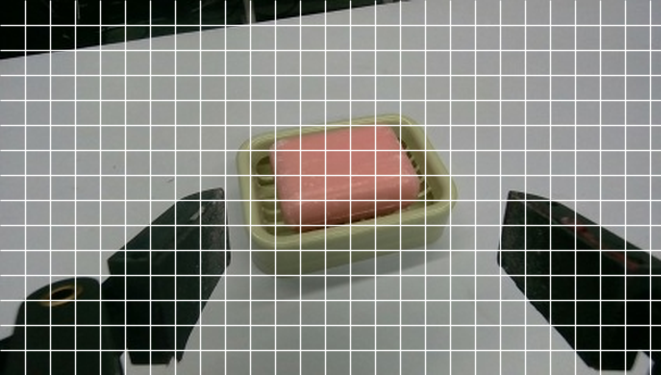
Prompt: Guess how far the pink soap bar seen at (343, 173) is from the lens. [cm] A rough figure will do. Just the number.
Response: 18

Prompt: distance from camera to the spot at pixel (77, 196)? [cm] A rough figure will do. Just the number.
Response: 22

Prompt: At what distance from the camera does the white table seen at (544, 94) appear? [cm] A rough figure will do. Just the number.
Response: 31

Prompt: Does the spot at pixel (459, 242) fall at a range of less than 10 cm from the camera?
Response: No

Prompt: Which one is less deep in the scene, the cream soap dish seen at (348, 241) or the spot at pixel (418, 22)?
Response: cream soap dish seen at (348, 241)

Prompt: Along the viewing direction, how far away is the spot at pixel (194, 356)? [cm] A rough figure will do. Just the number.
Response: 17

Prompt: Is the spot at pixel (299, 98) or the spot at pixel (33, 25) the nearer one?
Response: spot at pixel (299, 98)

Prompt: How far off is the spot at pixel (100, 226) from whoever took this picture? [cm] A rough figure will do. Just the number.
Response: 21

